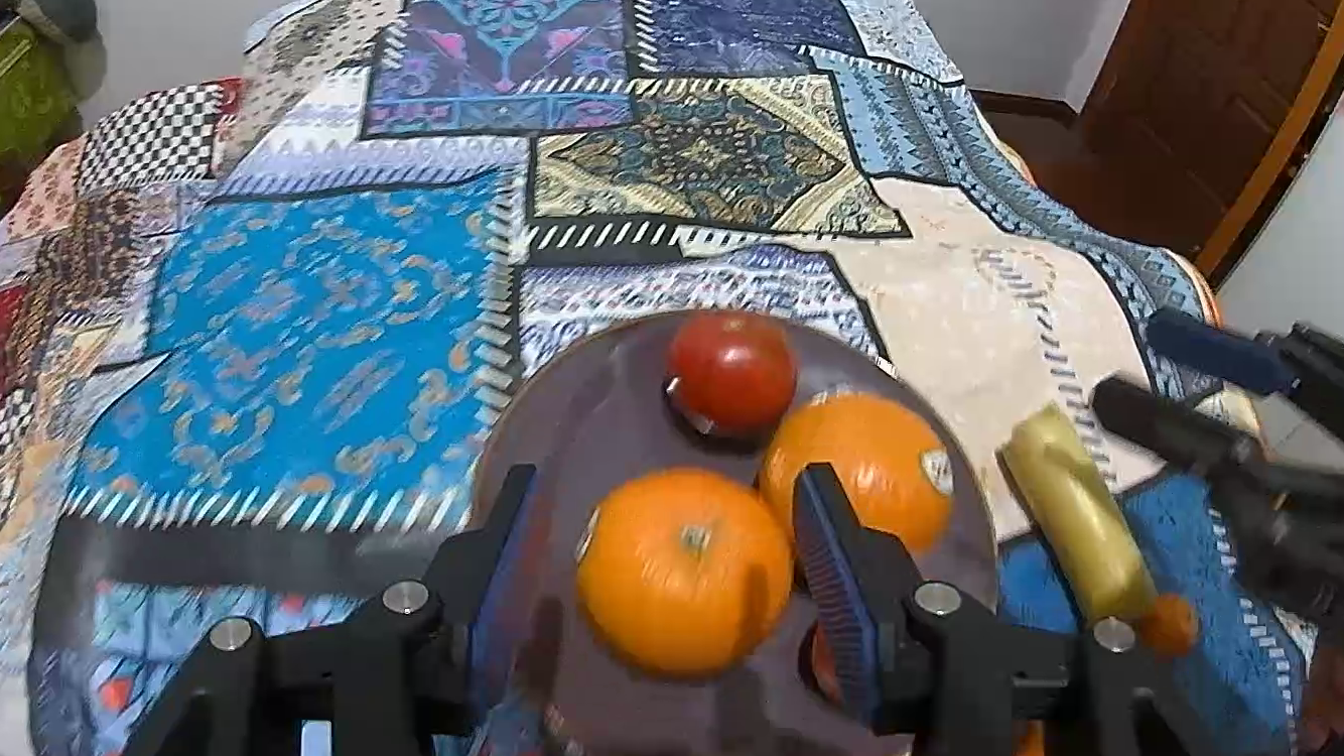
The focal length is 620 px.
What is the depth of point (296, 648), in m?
0.06
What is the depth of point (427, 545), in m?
0.20
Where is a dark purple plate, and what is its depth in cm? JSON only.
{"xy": [571, 417], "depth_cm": 22.5}
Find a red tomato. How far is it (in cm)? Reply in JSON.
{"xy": [732, 368], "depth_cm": 22.0}
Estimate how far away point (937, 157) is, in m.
0.47
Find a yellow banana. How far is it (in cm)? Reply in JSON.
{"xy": [1076, 508], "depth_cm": 21.4}
